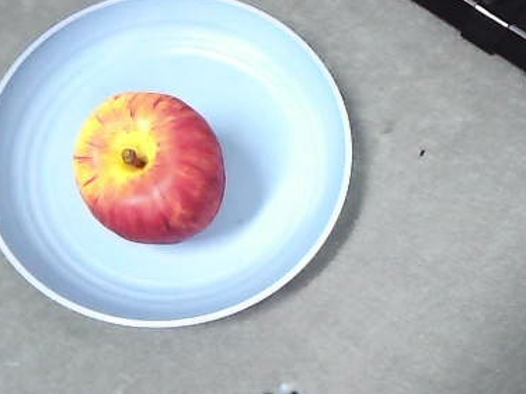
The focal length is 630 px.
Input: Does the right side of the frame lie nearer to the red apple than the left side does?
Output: no
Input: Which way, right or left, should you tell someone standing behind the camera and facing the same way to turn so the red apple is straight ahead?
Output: left
